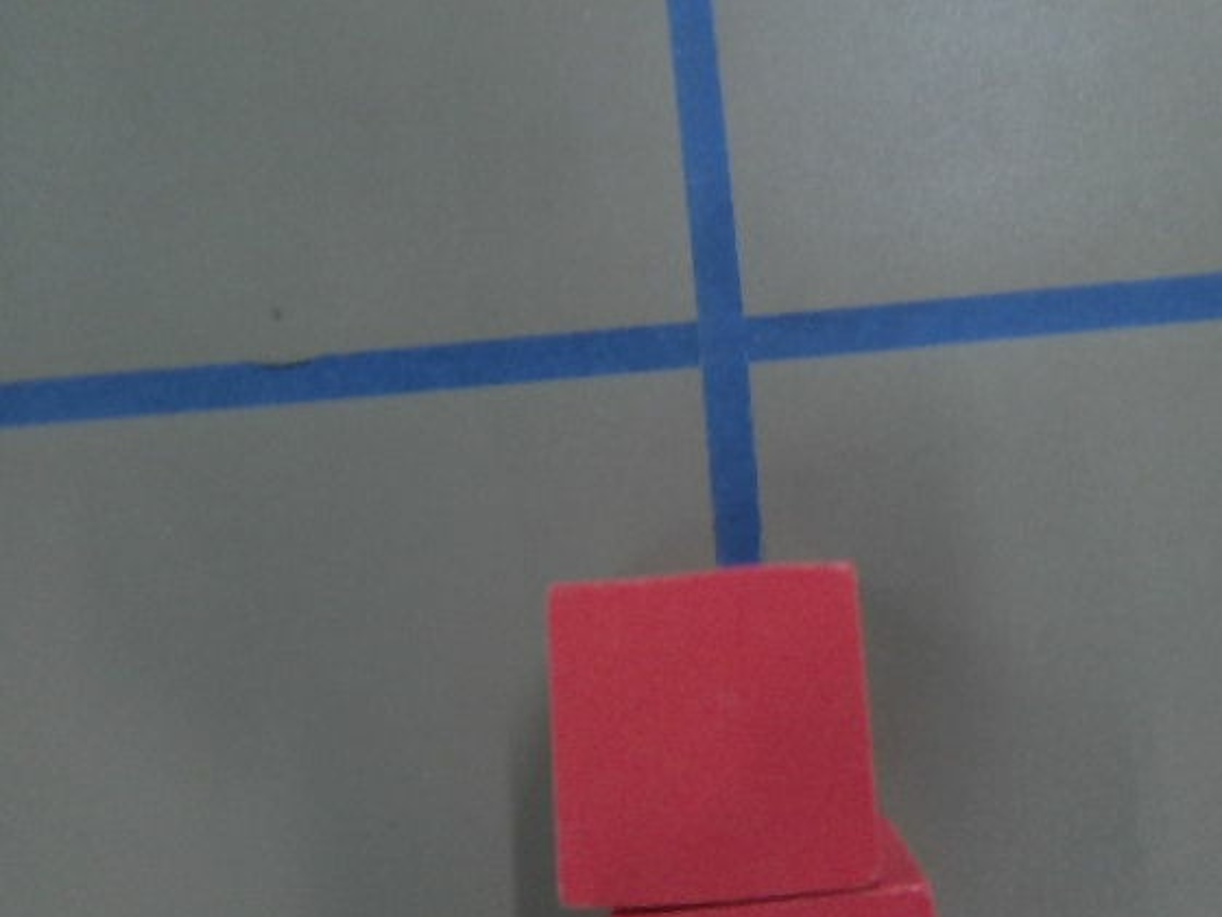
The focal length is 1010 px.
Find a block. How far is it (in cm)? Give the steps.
Position in the image: (710, 691)
Opposite edges: (694, 576), (723, 900)
Size in the image = √((723 - 694)² + (900 - 576)²) = 325 px
Actual size ≈ 5.0 cm
Distance = focal length · actual size / size in the image = 1010 · 5.0 / 325 = 15.5 cm
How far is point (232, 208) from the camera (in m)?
0.226
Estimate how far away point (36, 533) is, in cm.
21.9
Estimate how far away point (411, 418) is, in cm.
21.8
